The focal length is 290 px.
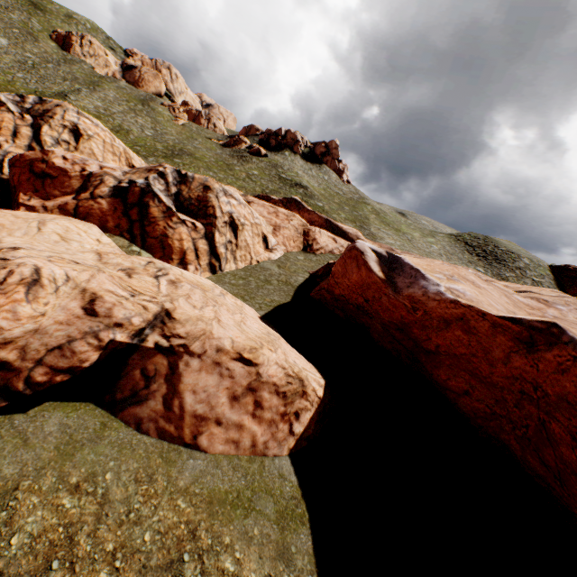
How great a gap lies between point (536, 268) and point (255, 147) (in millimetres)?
57140

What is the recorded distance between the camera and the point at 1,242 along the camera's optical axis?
1237 centimetres

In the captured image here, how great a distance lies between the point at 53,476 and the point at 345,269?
53.8 ft

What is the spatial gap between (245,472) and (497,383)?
11.2 metres

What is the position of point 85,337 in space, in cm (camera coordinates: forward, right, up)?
(1006, -709, -171)

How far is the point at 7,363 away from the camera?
29.8 feet

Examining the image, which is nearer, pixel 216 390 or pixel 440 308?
pixel 216 390

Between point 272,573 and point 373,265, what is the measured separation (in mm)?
14265

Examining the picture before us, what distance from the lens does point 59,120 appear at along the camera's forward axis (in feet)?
81.3

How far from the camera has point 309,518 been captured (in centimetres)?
924

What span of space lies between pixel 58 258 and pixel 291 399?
36.9ft

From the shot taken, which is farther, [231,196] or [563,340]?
[231,196]

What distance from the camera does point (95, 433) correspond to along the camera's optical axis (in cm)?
958

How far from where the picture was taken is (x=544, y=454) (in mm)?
11641

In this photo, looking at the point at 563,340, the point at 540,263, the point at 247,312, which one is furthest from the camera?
the point at 540,263

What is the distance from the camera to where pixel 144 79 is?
69.8 metres

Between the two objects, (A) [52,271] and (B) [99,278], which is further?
(B) [99,278]

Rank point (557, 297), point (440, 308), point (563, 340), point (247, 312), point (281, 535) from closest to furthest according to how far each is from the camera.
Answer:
point (281, 535)
point (563, 340)
point (440, 308)
point (247, 312)
point (557, 297)

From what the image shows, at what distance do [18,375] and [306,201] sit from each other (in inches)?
1741

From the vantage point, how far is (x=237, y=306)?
16.0m

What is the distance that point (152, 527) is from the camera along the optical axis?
26.3 feet

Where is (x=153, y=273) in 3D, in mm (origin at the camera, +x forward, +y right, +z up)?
(13797, -6446, 711)

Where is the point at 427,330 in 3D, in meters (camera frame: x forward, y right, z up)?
(14.55, 7.03, -2.11)
